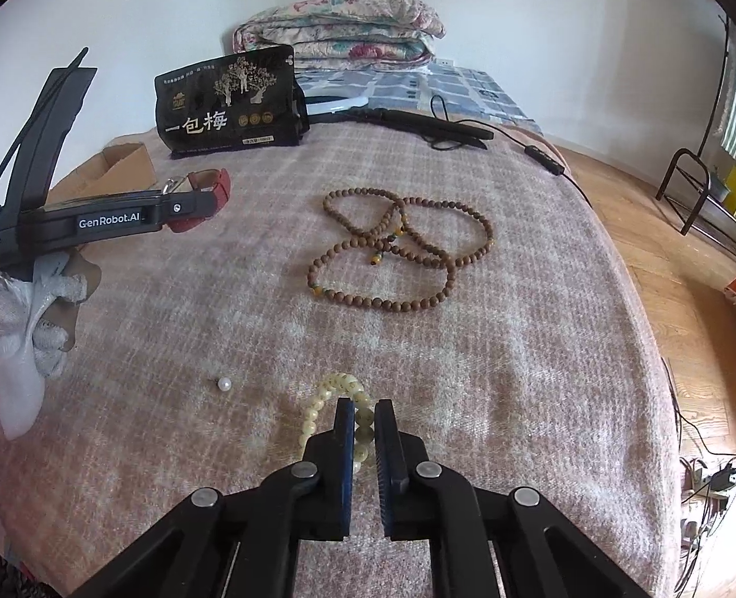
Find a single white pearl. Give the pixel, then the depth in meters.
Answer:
(224, 384), 0.172 meters

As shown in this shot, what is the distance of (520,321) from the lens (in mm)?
206

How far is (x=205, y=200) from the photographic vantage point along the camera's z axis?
18.7 centimetres

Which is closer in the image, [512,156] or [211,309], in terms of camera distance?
[211,309]

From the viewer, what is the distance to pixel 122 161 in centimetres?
29.1

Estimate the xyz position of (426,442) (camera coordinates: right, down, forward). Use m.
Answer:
(0.031, 0.074, 0.154)

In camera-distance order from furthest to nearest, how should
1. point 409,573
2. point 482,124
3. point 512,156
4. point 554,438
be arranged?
1. point 482,124
2. point 512,156
3. point 554,438
4. point 409,573

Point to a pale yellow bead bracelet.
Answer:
(327,404)

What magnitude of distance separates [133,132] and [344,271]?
0.84 meters

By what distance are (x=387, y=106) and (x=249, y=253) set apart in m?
0.52

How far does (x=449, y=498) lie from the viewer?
6.3 centimetres

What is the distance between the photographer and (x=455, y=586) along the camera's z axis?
0.04m

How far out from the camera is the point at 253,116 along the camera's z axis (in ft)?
1.21

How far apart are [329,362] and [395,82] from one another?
0.90m

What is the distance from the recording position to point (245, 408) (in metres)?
0.17

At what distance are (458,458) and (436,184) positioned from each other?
0.886ft

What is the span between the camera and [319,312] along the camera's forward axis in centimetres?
21.0

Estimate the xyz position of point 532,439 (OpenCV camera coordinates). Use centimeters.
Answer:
(9.4, 7.8, 15.2)

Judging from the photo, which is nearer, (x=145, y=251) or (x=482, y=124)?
(x=145, y=251)
